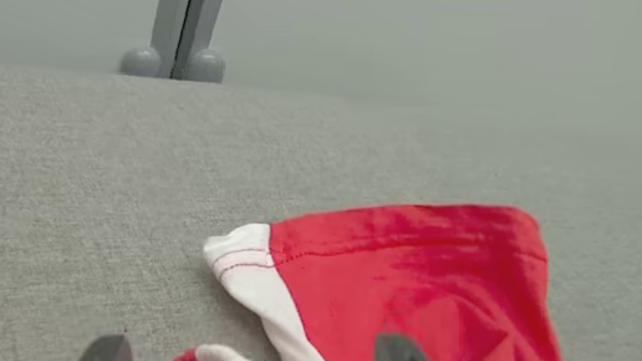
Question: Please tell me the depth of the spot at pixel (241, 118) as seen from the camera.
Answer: about 0.345 metres

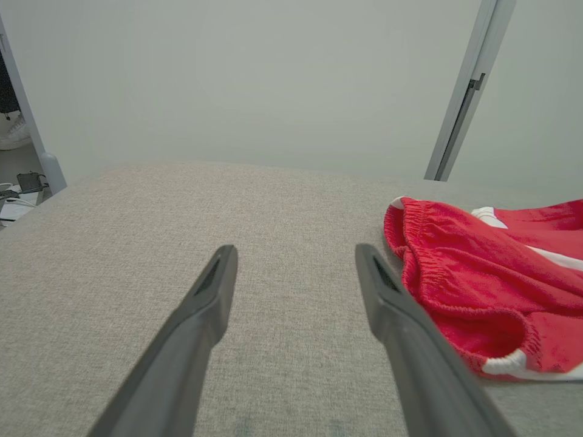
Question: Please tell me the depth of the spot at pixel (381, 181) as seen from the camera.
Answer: about 0.434 metres

